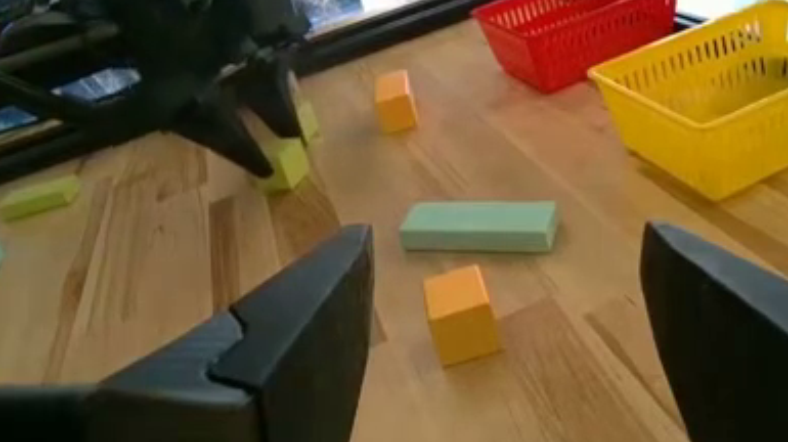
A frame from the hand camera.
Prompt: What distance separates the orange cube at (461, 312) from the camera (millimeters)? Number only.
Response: 293

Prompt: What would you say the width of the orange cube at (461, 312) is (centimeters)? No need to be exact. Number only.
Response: 3

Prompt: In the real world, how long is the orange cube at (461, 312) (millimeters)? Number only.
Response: 41

